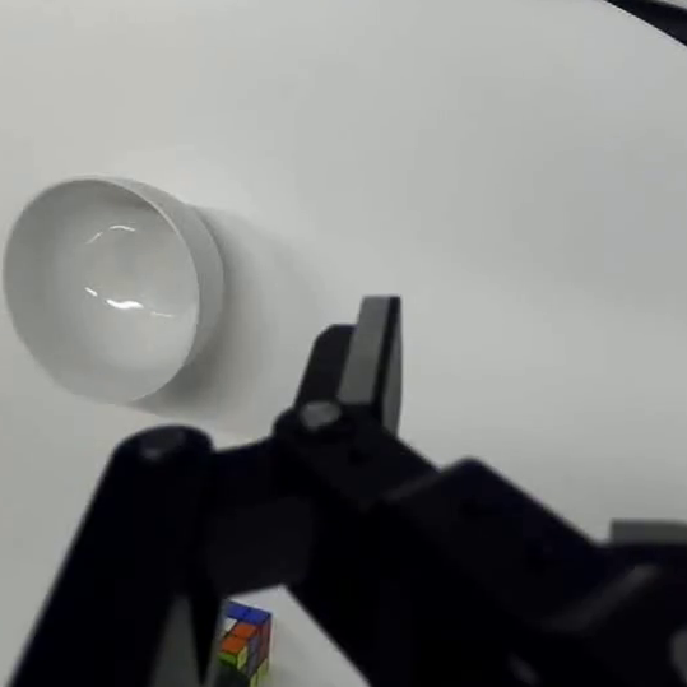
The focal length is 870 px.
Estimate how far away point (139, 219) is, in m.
0.626
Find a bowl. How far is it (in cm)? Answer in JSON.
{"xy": [112, 263], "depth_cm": 63.9}
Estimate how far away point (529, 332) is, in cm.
58.2
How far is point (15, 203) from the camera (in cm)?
67.6
